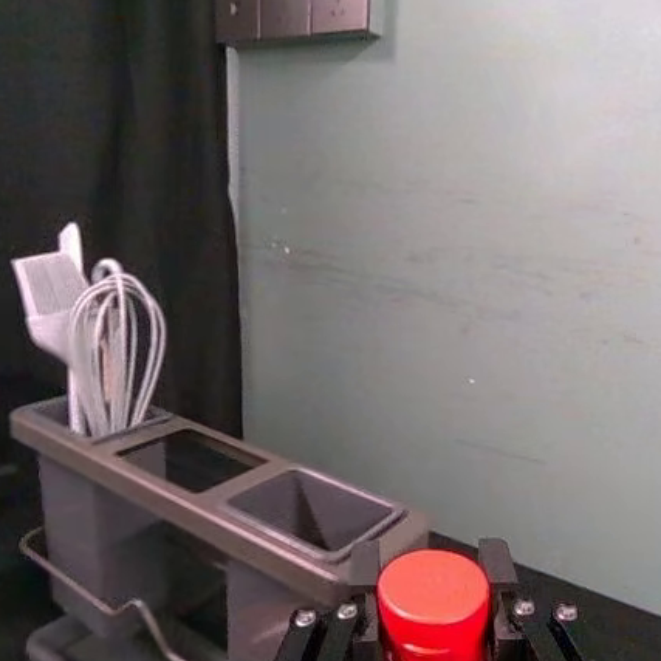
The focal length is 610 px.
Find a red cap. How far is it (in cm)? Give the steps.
Pixel: (431, 589)
Endpoints: (381, 618), (486, 618)
Span in pixels = 486 − 381 = 105 px
Physical span ≈ 2.4 cm
Depth = focal length × physical span ÷ span in pixels = 610 × 2.4 ÷ 105 = 13.9 cm
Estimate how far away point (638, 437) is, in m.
0.728
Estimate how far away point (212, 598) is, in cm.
43.5
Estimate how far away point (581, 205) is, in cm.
70.7
